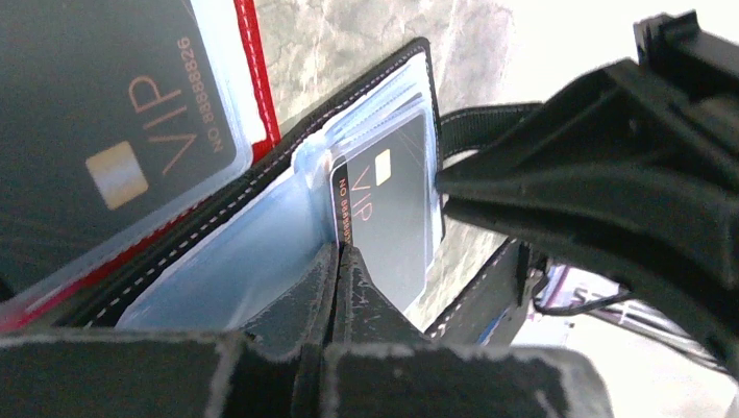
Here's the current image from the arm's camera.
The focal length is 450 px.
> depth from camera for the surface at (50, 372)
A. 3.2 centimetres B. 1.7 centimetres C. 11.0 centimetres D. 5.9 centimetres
A.
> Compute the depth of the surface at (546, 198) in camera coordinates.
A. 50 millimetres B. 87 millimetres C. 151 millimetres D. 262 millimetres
C.
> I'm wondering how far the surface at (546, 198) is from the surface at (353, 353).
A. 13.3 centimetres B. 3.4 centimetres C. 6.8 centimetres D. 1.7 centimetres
A.
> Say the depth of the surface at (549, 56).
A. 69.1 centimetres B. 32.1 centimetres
B.
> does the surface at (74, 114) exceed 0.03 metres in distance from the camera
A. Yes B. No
A.
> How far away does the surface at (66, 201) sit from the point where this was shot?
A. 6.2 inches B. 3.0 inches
B.
